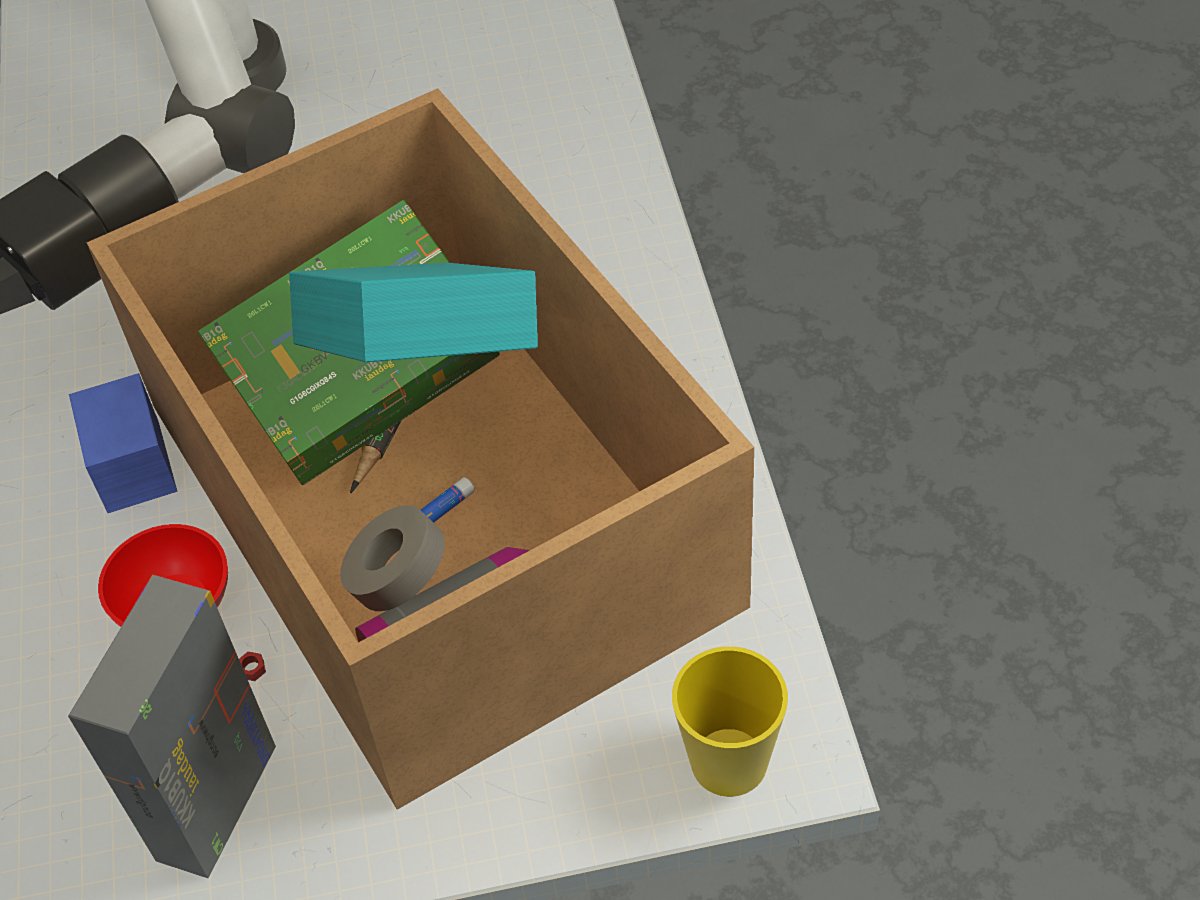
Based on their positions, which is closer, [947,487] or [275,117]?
[275,117]

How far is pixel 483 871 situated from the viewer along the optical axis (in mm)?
1021

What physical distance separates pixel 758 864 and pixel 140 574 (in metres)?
0.87

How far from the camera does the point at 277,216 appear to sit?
118.1cm

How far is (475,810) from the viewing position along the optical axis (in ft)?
3.43

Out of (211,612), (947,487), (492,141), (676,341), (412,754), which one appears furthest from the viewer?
(947,487)

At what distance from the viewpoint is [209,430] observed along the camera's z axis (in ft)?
3.34

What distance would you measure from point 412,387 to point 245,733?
264 millimetres

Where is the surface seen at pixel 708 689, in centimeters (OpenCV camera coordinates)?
(6.5, 14.3, 103.3)

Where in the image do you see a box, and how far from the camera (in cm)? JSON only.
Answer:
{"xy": [122, 443], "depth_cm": 116.6}

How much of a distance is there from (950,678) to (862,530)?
218 millimetres

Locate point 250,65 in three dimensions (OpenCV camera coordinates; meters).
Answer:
(-0.289, -0.318, 1.432)

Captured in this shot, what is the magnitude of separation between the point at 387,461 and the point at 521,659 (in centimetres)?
25.3

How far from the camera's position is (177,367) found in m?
1.05

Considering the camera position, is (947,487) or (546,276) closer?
(546,276)

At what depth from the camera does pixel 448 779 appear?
1058 millimetres

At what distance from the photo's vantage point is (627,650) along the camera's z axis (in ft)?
3.51

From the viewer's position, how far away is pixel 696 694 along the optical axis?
1.03m
